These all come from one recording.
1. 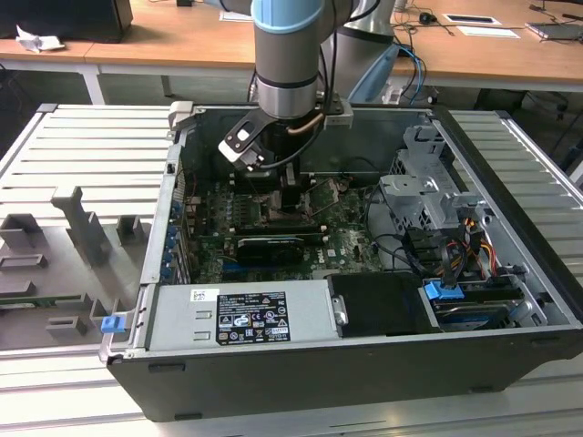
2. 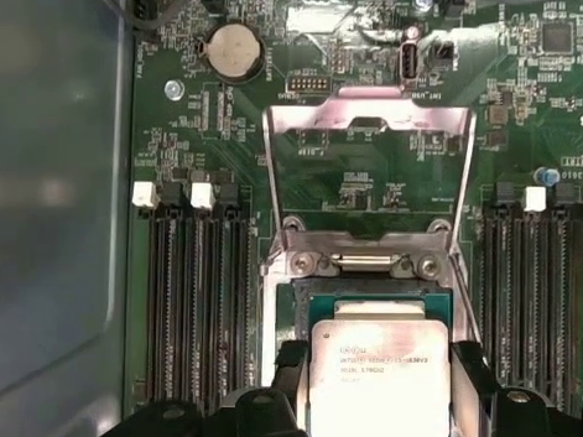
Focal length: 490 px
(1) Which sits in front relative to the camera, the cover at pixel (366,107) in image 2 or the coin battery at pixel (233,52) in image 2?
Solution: the cover
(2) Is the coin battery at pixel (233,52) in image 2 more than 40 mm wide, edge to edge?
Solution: no
